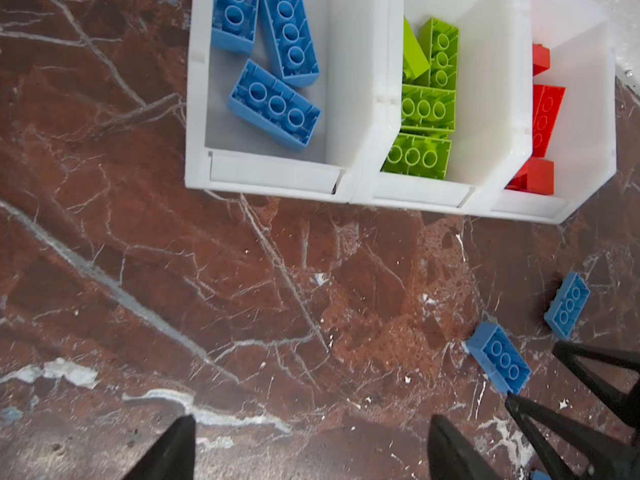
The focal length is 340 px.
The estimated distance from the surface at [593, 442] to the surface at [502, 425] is 0.143 meters.
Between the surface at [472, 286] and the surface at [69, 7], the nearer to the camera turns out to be the surface at [69, 7].
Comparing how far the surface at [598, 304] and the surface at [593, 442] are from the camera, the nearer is the surface at [593, 442].
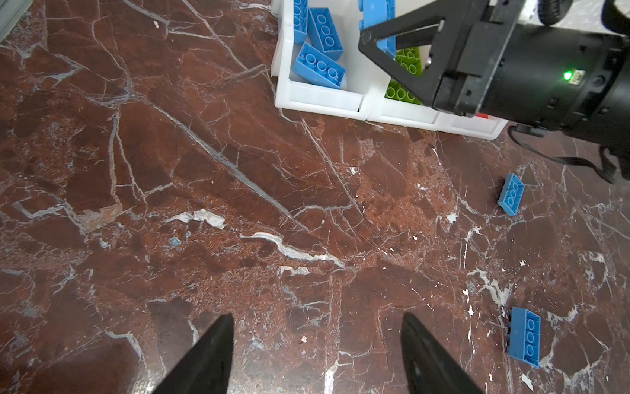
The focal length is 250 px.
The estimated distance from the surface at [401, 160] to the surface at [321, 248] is 0.173 meters.
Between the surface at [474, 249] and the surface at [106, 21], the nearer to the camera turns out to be the surface at [106, 21].
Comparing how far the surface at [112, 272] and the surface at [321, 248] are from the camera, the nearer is the surface at [112, 272].
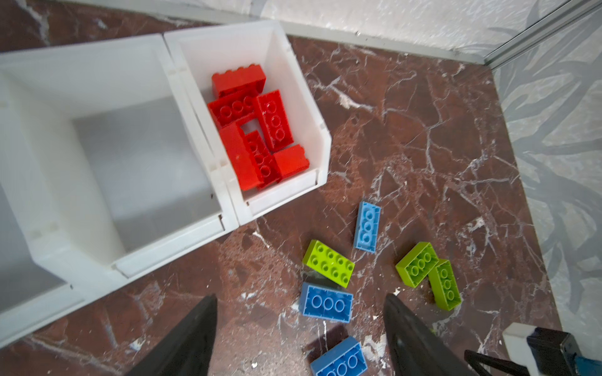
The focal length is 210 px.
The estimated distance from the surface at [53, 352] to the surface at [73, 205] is 0.138 meters.
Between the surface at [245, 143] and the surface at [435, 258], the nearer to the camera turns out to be the surface at [245, 143].
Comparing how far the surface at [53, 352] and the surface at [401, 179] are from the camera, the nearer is the surface at [53, 352].
